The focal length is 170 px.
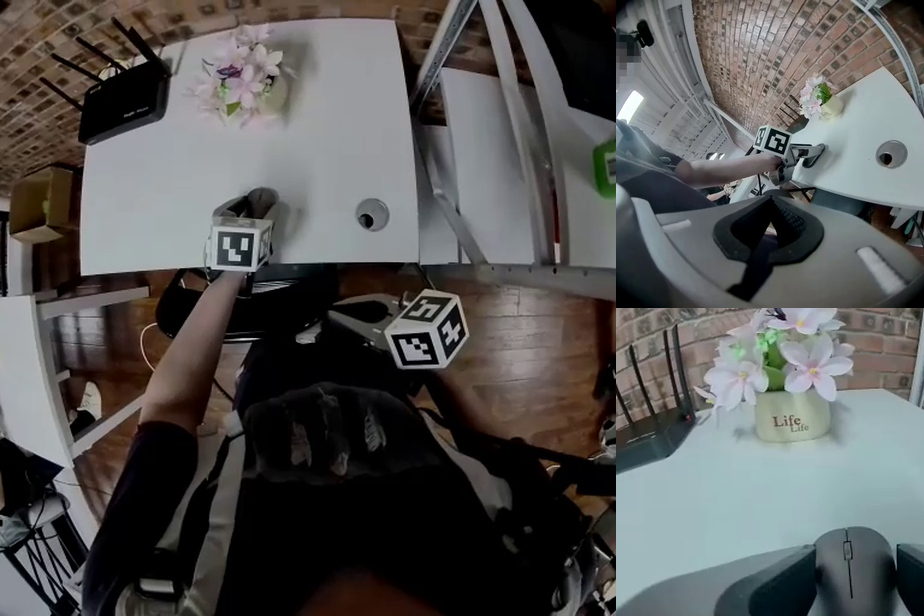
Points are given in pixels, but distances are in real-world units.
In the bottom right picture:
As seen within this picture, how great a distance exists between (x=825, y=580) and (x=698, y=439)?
0.340m

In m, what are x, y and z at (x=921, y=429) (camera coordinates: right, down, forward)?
(0.257, -0.063, 0.217)

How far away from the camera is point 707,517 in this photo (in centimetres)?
19.1

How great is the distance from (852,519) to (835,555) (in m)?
0.055

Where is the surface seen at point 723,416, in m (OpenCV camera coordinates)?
(-0.115, -0.106, 0.439)

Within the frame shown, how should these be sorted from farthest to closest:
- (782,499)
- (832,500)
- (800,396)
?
(800,396) > (782,499) > (832,500)

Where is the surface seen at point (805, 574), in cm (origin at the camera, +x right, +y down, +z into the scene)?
(1.3, 5.8, 8.0)

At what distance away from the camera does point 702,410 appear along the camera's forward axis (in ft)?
1.713

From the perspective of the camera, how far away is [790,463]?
227 millimetres

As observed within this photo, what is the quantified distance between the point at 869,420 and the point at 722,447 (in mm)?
263

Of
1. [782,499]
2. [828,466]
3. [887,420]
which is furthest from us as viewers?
[887,420]

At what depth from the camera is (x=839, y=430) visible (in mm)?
269

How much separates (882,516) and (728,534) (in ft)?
0.471

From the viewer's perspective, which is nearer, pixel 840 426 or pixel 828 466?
pixel 828 466

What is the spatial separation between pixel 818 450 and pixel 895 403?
28.3cm

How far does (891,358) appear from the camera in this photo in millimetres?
394

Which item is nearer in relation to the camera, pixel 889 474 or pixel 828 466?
pixel 889 474

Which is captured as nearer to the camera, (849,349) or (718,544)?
(718,544)

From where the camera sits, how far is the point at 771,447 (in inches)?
10.63

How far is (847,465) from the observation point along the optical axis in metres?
0.194

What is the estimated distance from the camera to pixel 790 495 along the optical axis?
182mm

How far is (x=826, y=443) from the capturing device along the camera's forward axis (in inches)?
9.59

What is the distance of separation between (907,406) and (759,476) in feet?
1.222
